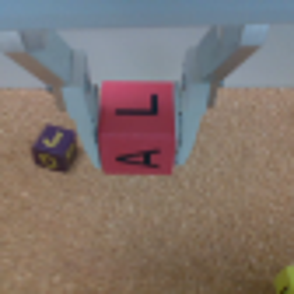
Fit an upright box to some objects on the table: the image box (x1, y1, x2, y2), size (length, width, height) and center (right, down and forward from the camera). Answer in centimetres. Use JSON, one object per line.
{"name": "purple letter cube", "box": [32, 126, 77, 172], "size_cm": [3.9, 3.8, 3.5], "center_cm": [-9.8, 0.4, 40.3]}

